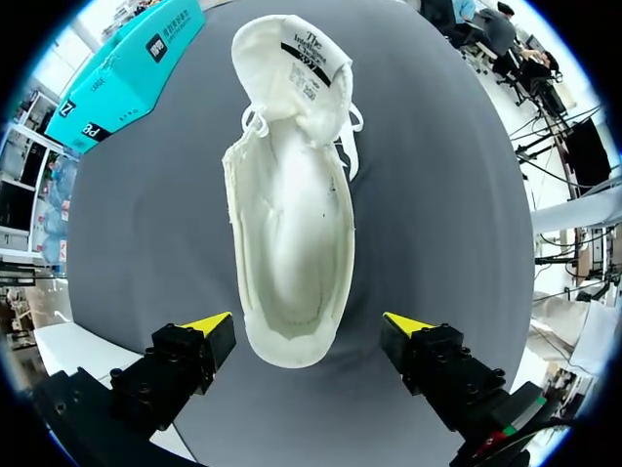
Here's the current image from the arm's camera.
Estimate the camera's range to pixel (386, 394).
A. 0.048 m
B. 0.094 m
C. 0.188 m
C
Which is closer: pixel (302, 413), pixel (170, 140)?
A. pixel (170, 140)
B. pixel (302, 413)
B
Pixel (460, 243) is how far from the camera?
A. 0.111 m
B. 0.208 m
B
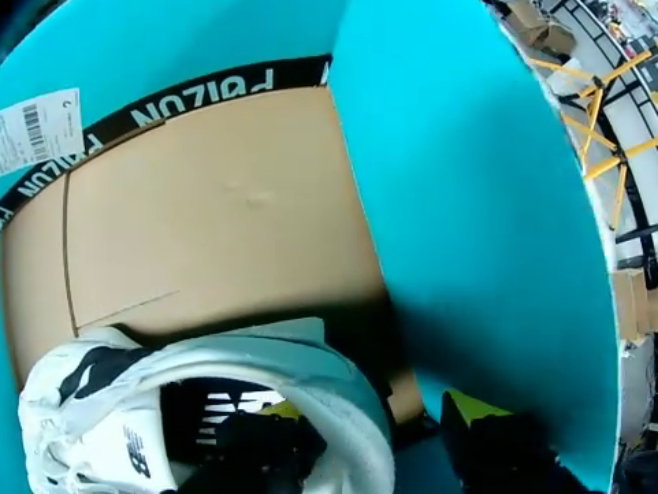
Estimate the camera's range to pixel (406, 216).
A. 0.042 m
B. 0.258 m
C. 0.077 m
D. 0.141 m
D
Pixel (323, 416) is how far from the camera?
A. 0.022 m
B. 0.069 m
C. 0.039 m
B
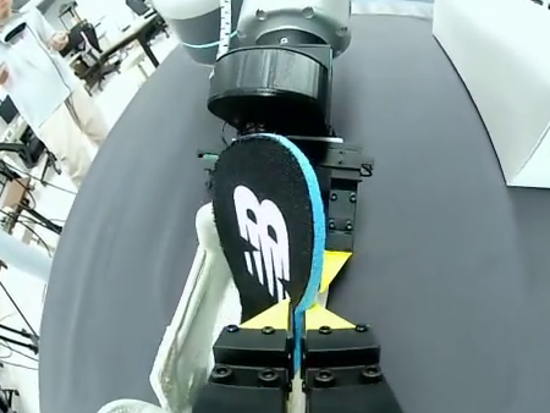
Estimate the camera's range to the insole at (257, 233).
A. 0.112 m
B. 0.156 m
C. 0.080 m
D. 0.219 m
A
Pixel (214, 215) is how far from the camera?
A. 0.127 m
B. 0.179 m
A
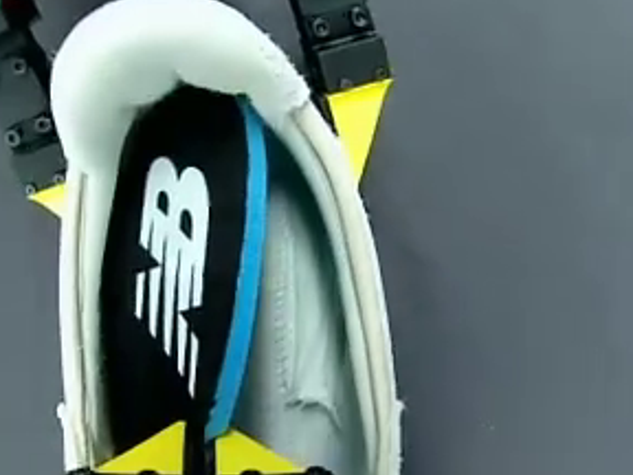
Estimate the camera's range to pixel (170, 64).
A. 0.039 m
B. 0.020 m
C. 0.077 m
C
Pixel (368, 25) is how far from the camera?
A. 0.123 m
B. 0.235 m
A
